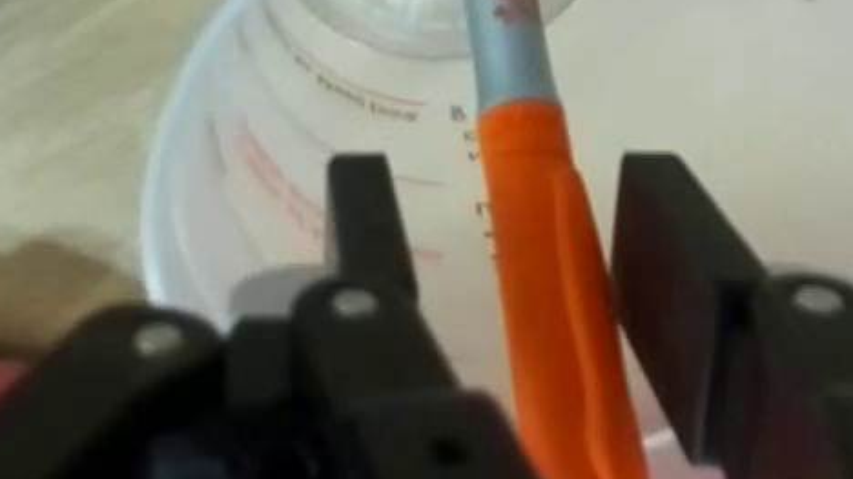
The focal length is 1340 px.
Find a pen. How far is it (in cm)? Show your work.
Pixel: (549, 274)
Edge pixels: (486, 213), (586, 192)
Size in pixels = √((586 − 486)² + (213 − 192)²) = 102 px
Physical size ≈ 1.4 cm
Depth = focal length × physical size ÷ size in pixels = 1340 × 1.4 ÷ 102 = 18.4 cm
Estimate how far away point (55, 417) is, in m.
0.11
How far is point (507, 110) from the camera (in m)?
0.19
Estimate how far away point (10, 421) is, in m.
0.11
